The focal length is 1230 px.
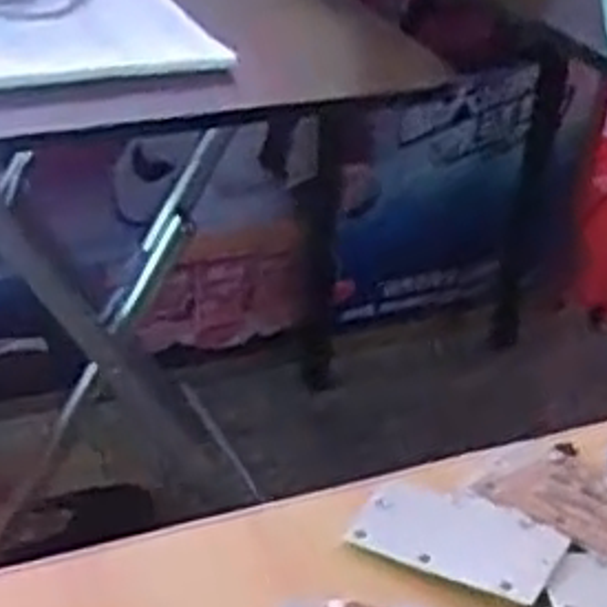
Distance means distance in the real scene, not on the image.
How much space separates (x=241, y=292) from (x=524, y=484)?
1.316 m

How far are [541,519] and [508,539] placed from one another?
2.4 centimetres

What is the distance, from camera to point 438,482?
0.561 meters

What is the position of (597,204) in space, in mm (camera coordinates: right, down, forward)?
(458, -154, 1929)

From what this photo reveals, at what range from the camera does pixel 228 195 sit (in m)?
1.762

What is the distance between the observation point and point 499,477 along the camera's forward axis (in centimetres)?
56.6

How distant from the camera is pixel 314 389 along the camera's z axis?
1.957 m

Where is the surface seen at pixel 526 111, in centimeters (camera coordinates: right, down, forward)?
(32.6, -28.0, 181.9)

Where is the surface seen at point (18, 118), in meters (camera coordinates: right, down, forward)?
(-0.207, -0.134, 0.909)

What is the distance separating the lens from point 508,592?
19.44 inches

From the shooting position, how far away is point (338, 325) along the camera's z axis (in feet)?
6.444

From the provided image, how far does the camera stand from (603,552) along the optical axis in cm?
51.9

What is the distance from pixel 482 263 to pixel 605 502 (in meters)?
1.444

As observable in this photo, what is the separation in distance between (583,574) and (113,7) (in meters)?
0.836

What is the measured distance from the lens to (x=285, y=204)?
1798 millimetres

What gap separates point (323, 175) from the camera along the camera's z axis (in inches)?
69.92
